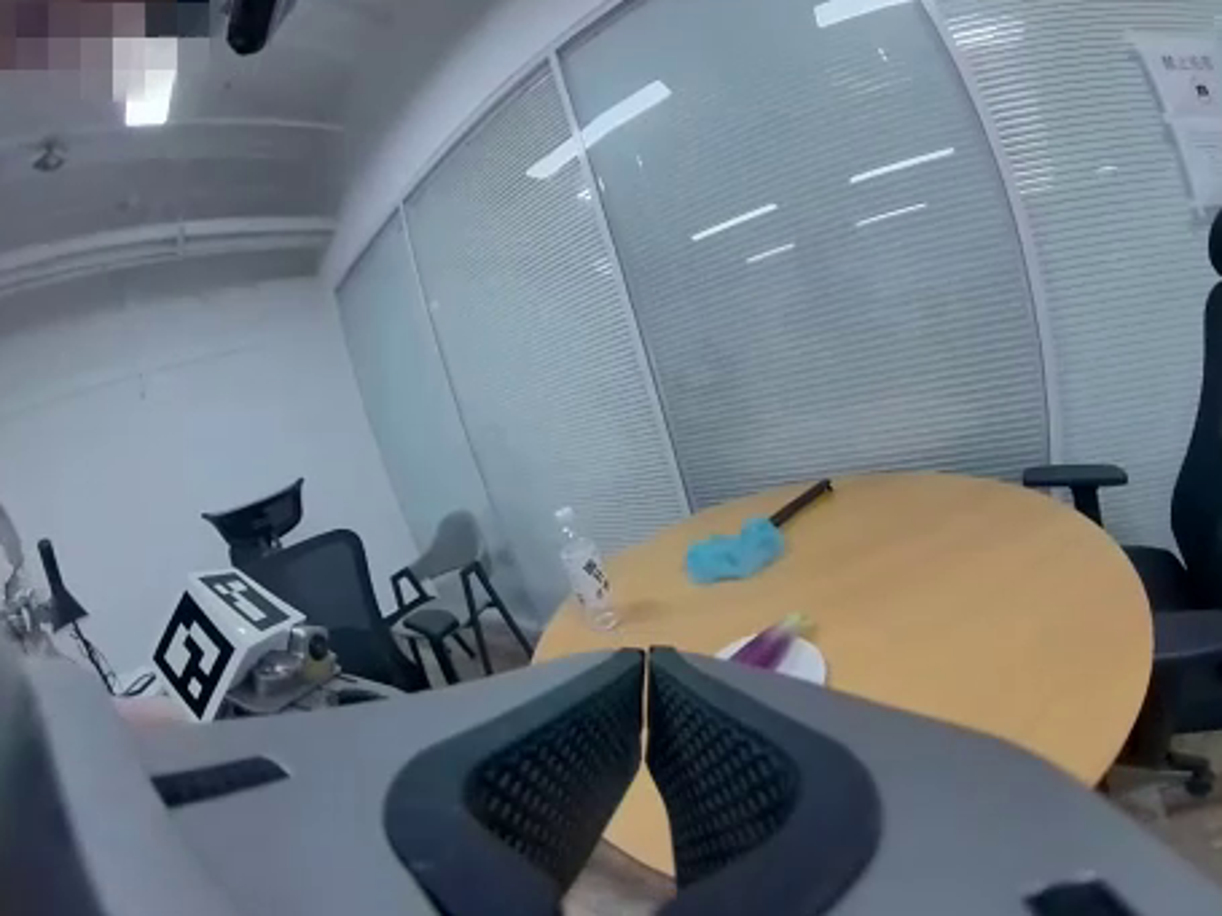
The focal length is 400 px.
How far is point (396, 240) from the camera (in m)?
1.799
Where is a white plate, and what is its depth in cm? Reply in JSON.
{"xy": [801, 662], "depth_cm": 46.9}
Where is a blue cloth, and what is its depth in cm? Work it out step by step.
Position in the image: (723, 557)
Endpoints: (688, 574), (779, 535)
Span in the image = sqrt((779 - 688)**2 + (574 - 535)**2) = 99 px
Real span ~ 19.8 cm
Depth = focal length * real span / span in the image = 400 * 19.8 / 99 = 80.0 cm
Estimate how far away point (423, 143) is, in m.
1.515
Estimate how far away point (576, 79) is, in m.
1.120
